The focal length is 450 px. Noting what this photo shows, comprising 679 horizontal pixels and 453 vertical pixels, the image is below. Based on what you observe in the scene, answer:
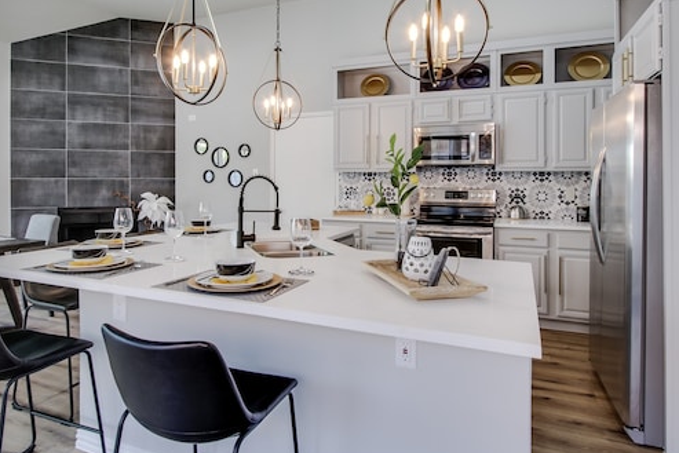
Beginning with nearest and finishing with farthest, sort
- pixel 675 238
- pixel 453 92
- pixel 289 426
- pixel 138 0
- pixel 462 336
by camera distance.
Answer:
1. pixel 462 336
2. pixel 289 426
3. pixel 675 238
4. pixel 453 92
5. pixel 138 0

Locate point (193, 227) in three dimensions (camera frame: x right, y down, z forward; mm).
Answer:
(-1067, 8, 3249)

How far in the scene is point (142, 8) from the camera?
5.68m

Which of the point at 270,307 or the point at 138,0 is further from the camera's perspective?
the point at 138,0

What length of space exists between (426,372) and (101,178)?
588cm

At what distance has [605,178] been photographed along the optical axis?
2.68 metres

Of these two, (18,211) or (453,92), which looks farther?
(18,211)

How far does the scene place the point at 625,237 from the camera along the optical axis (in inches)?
93.1

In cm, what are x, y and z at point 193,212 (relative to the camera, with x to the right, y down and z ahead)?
(-204, -20, 621)

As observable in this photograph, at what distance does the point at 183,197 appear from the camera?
20.7 ft

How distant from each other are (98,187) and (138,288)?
5202mm

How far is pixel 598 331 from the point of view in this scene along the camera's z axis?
2898 mm

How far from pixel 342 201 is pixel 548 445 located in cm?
341

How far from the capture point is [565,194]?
4.43 m

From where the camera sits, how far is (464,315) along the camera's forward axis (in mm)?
1320

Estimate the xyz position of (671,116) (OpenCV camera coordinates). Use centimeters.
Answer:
(155, -52, 218)

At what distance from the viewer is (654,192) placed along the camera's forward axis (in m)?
2.24

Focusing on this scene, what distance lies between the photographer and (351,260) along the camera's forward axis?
218cm

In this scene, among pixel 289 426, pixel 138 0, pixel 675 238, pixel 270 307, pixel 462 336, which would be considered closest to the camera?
pixel 462 336

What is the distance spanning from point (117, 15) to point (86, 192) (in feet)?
8.07

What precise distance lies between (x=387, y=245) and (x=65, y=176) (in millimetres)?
4500

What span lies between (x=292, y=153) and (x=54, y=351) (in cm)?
411

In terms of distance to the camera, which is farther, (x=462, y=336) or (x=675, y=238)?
(x=675, y=238)
